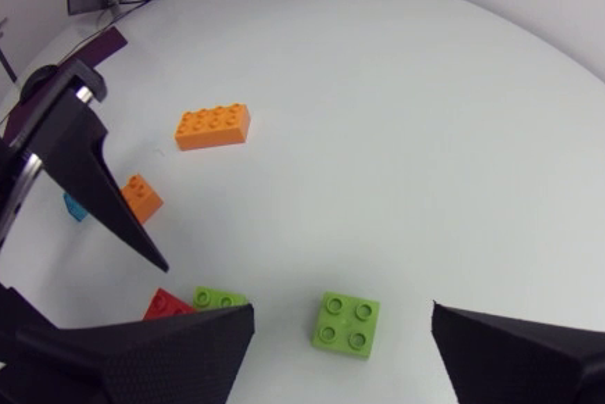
depth at the green brick located at (348, 314): 16.5 centimeters
the green brick located at (348, 314) est. width: 3.0 centimeters
